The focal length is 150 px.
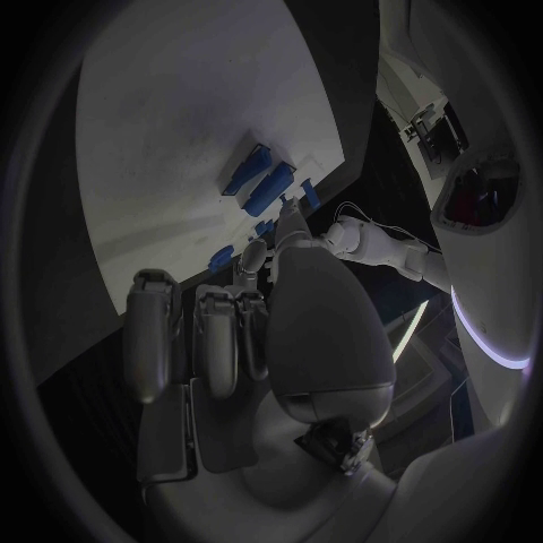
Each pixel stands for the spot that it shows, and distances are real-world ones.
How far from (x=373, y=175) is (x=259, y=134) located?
4.661ft

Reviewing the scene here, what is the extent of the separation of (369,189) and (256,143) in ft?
4.46

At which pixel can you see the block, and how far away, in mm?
(272,187), 158 mm

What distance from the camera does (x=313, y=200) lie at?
25.6cm

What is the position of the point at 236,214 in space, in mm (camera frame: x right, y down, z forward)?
(-50, -73, 235)

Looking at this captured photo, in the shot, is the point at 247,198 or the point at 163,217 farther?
the point at 247,198

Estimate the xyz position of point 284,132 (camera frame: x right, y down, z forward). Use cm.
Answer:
(1.7, -11.5, 13.2)

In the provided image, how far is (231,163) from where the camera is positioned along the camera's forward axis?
0.13 metres

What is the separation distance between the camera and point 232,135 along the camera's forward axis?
102mm

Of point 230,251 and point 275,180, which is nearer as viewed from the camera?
point 275,180

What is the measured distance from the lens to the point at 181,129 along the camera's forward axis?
7.2 centimetres

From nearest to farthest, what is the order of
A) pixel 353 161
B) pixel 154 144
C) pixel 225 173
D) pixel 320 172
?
pixel 154 144
pixel 225 173
pixel 320 172
pixel 353 161

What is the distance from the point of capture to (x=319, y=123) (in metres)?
0.14

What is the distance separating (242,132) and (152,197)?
87mm

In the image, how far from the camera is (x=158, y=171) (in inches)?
3.34

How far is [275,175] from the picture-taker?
0.15 meters

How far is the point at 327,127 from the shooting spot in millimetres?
156

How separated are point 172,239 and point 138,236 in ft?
0.13
